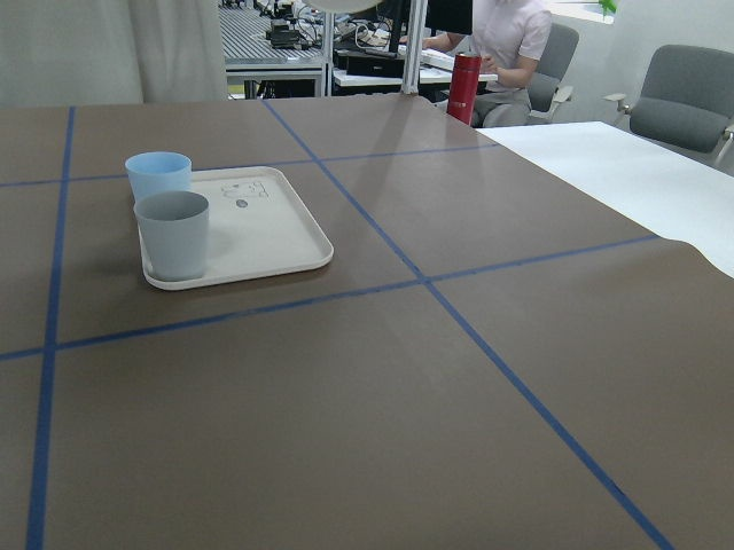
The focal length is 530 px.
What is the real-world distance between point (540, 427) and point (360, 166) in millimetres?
596

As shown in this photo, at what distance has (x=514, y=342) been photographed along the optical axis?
0.550m

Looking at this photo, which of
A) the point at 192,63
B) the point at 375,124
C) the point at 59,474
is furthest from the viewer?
the point at 192,63

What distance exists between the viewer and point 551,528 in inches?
14.76

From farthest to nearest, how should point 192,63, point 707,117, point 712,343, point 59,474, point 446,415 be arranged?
point 707,117, point 192,63, point 712,343, point 446,415, point 59,474

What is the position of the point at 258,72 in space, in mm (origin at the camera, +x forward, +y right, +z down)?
(1776, -367, -672)

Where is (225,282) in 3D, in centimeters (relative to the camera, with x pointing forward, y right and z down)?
(59.7, -16.1, 1.0)

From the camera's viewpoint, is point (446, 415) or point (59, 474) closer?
point (59, 474)

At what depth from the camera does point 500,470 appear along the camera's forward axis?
16.32 inches

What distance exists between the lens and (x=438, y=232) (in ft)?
2.448

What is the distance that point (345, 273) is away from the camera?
25.07 inches

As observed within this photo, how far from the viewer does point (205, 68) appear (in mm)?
1696

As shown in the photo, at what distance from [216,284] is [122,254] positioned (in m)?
0.133

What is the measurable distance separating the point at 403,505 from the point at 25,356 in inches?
14.29

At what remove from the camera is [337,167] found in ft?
3.026

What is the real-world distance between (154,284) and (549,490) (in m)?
0.438

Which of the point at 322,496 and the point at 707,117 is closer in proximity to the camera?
the point at 322,496

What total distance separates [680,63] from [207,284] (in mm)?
2688

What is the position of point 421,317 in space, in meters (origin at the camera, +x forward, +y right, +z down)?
(0.575, 0.058, 0.049)

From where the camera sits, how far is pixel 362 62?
6.531ft

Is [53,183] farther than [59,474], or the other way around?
[53,183]

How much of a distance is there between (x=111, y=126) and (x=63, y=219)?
0.389 meters

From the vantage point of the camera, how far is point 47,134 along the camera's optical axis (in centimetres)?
95.2
